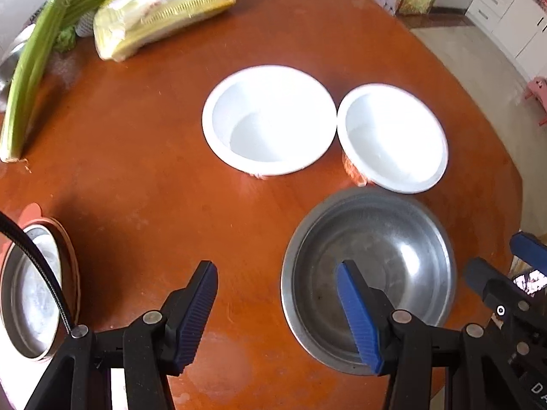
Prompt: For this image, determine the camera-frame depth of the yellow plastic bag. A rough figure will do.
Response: The yellow plastic bag appears at a camera distance of 260 millimeters.

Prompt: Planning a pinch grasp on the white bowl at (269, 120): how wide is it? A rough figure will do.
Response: The white bowl at (269, 120) measures 108 millimeters across.

